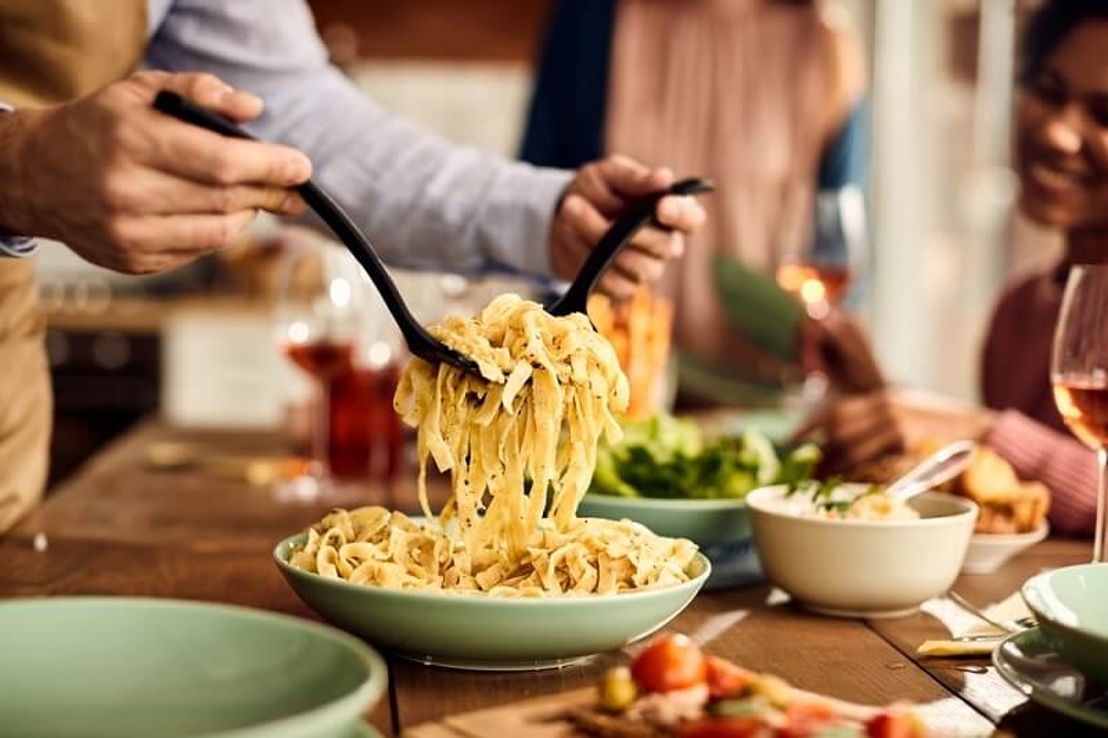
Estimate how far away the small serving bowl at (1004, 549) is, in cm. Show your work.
Opposite edges: (968, 548), (1047, 535)
Actual size ≈ 7.9 cm
Size in the image = √((1047 - 968)² + (548 - 535)²) = 80 px
Focal length ≈ 1370 px
Depth = focal length × actual size / size in the image = 1370 × 7.9 / 80 = 135.3 cm
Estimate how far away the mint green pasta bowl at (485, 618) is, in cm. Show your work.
Opposite edges: (272, 555), (705, 580)
Actual size ≈ 28.5 cm
Size in the image = √((705 - 272)² + (580 - 555)²) = 434 px
Depth = focal length × actual size / size in the image = 1370 × 28.5 / 434 = 90.0 cm
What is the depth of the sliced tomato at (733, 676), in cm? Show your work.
Opposite edges: (706, 675), (754, 675)
Actual size ≈ 2.8 cm
Size in the image = 754 - 706 = 48 px
Depth = focal length × actual size / size in the image = 1370 × 2.8 / 48 = 79.9 cm
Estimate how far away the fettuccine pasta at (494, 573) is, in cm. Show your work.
Opposite edges: (295, 545), (693, 565)
Actual size ≈ 29.1 cm
Size in the image = √((693 - 295)² + (565 - 545)²) = 399 px
Depth = focal length × actual size / size in the image = 1370 × 29.1 / 399 = 99.9 cm
